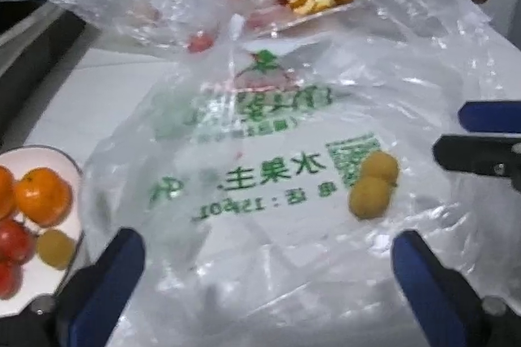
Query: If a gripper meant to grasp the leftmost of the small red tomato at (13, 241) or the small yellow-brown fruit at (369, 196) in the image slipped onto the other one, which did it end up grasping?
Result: the small yellow-brown fruit
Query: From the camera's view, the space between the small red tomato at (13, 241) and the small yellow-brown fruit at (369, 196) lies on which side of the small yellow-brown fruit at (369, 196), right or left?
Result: left
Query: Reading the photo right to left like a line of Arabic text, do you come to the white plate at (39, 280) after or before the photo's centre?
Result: after
